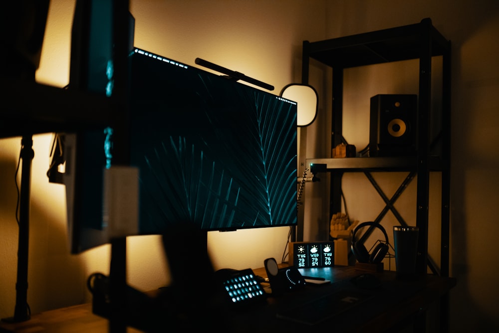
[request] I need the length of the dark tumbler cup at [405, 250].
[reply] 0.6 feet
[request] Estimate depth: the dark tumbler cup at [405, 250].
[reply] 7.3 feet
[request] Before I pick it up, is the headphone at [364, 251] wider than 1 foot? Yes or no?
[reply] no
